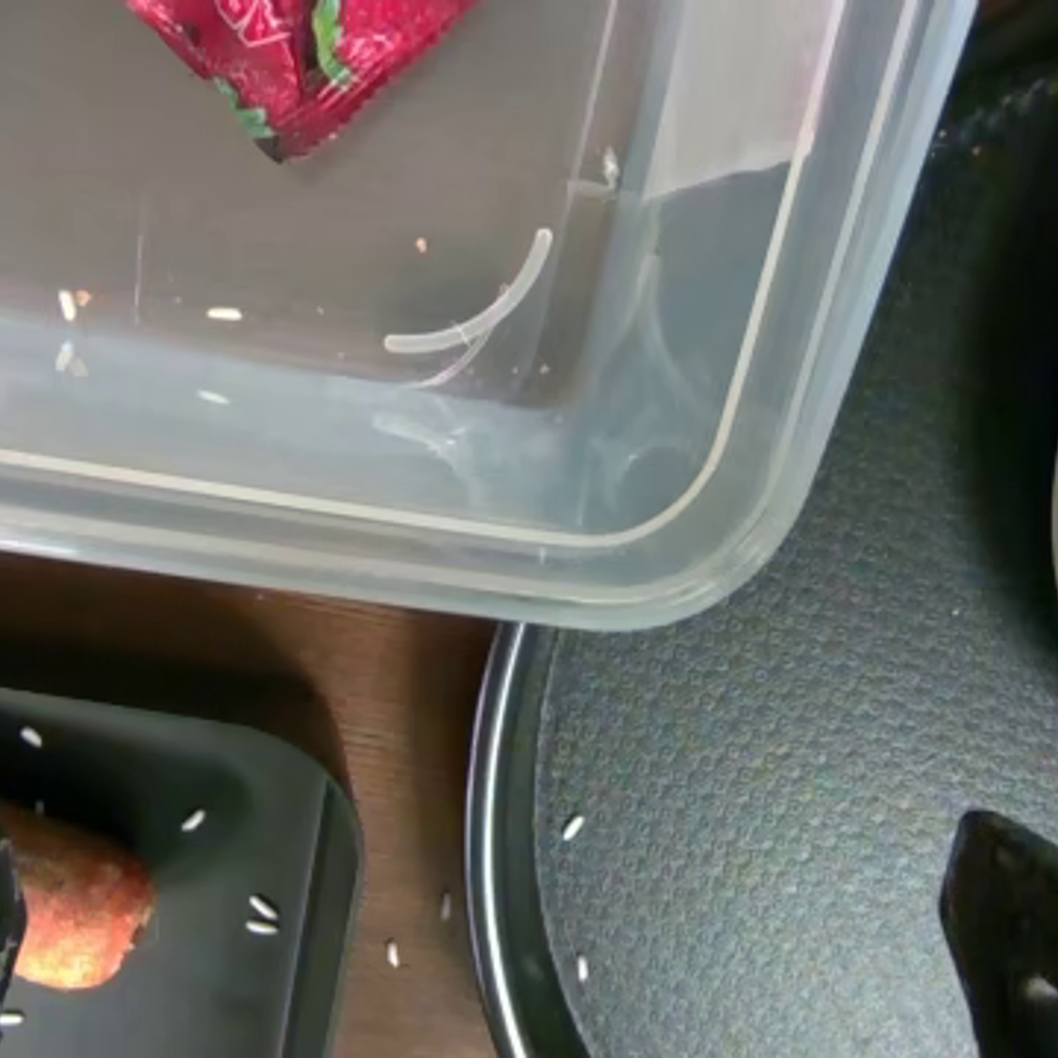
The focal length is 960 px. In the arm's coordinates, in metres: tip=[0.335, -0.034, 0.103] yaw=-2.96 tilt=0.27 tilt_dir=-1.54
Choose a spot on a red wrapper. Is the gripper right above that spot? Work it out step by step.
Red wrapper: at (301, 57)
Spot straight below the gripper: (464, 596)
Gap right in the picture ≈ -0.029 m
Gap up in the picture ≈ 0.102 m
Picture right, in the arm's axes = (cos(yaw), sin(yaw)) = (cos(-2.96), sin(-2.96)) = (-0.984, -0.181)
Picture up, in the arm's axes = (-sin(yaw), cos(yaw)) = (0.181, -0.984)
Move = gap right * picture right + gap up * picture up = -0.029 * (-0.984, -0.181) + 0.102 * (0.181, -0.984) = (0.047, -0.095) m
Goal = tip + move = (0.335, -0.034) + (0.047, -0.095) = (0.382, -0.129) m
Length of the move = sqrt(0.047^2 + (-0.095)^2) = 0.106 m
Lined up (within 0.02 m)? 0.106 >= 0.02, so no
